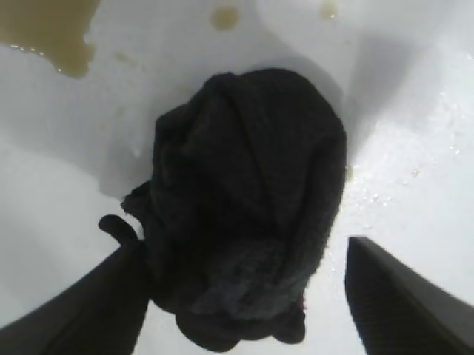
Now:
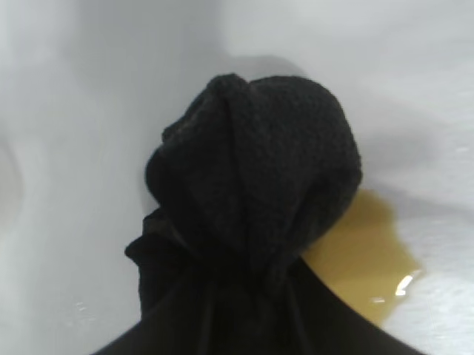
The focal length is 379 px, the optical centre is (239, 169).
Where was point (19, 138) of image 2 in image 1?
out of view
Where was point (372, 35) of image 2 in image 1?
out of view
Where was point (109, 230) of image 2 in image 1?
out of view
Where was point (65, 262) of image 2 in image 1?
out of view
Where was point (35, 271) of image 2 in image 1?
out of view
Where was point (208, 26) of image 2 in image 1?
out of view
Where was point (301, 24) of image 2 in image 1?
out of view
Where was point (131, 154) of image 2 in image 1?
out of view
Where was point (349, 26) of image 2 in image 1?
out of view
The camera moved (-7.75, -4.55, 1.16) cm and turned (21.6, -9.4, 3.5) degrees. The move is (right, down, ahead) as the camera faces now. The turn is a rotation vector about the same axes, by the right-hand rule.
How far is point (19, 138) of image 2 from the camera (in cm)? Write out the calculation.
In image 1: out of view, so can't triangulate
Depth by eye ~ 14.7 cm
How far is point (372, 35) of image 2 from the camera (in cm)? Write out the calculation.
In image 1: out of view, so can't triangulate
Depth by eye ~ 11.3 cm
